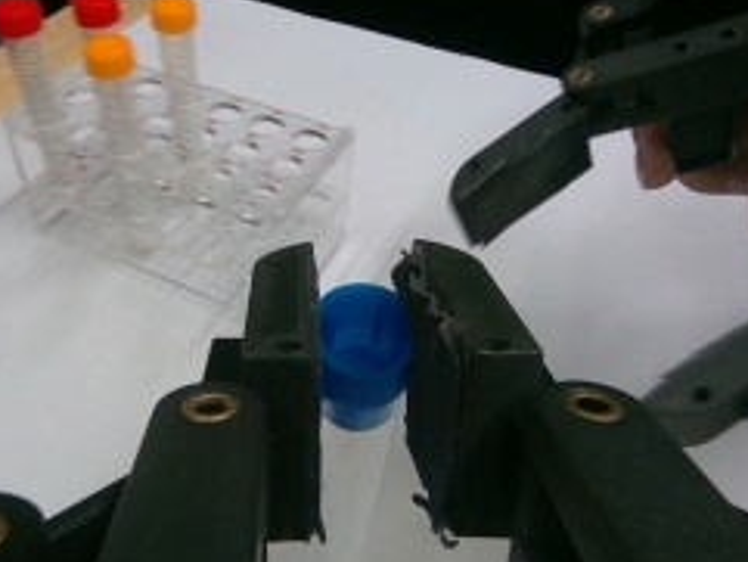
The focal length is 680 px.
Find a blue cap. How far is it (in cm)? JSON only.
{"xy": [364, 318], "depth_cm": 9.3}
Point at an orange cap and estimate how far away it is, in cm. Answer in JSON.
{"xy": [172, 4], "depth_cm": 30.8}
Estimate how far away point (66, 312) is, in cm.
33.9
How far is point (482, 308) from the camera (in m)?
0.084
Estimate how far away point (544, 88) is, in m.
0.489
